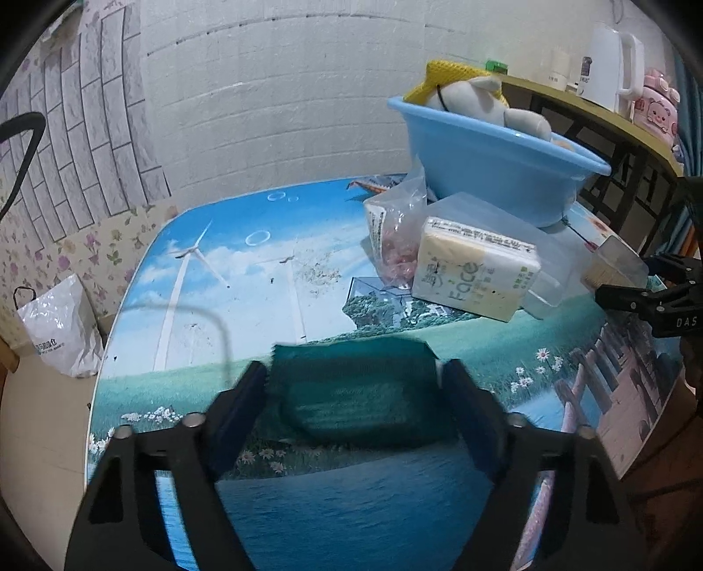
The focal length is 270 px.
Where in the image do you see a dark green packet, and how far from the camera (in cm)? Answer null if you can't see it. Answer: (x=356, y=395), 10.7 cm
